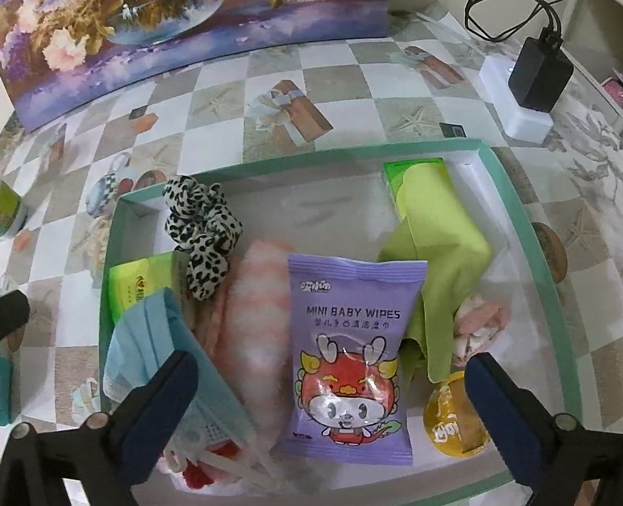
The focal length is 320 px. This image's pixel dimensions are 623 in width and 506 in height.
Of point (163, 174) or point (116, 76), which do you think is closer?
point (163, 174)

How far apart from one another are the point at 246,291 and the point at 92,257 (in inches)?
7.04

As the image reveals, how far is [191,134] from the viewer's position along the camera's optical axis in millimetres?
285

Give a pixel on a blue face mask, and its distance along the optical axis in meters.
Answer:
(156,350), 0.137 meters

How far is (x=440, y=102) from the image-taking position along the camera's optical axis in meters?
0.279

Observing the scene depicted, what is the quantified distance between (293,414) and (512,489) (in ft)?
0.536

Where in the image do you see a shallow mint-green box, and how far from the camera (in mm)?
(520, 210), 192 mm

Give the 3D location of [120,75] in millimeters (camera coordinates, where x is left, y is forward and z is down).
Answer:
(273, 343, -251)

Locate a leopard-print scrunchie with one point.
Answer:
(200, 231)

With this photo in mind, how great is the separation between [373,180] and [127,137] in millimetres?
270

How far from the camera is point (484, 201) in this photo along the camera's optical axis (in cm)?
22.3

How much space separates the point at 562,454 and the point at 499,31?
1.939ft

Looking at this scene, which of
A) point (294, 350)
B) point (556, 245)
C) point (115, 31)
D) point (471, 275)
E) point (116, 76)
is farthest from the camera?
point (116, 76)

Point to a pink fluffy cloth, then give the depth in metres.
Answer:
[255,309], 0.159 metres

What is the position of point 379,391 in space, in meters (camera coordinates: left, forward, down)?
(-0.028, 0.125, 0.059)

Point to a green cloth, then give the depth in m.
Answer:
(437, 257), 0.169 m

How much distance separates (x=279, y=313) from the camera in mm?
152

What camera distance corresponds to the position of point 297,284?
0.484ft

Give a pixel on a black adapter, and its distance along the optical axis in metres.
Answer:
(530, 85), 0.214 metres

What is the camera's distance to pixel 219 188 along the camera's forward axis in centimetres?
20.6

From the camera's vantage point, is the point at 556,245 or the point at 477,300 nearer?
the point at 477,300

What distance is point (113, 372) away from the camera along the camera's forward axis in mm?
149

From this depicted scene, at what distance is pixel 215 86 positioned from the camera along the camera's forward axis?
0.317 m
